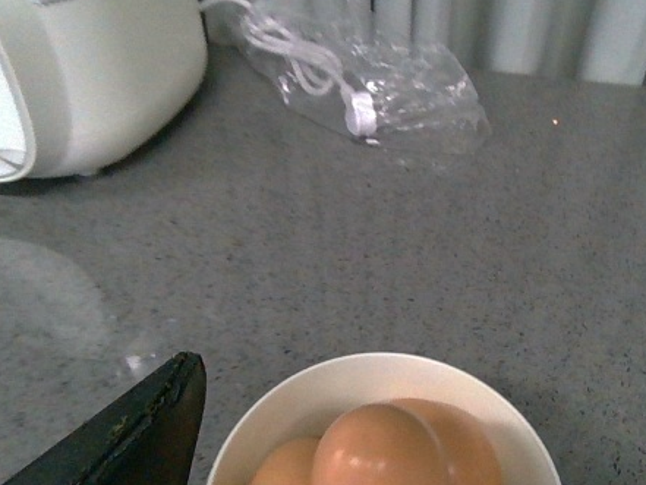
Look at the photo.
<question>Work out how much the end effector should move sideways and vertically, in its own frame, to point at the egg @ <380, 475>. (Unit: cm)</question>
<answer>0.9 to the left; 6.6 down</answer>
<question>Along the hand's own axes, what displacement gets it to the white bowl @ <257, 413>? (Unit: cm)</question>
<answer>5.4 to the left; 8.7 down; 7.3 forward</answer>
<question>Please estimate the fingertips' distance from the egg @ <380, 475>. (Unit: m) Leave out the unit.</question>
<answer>0.073</answer>
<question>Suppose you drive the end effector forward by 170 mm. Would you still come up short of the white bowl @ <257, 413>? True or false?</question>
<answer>false</answer>
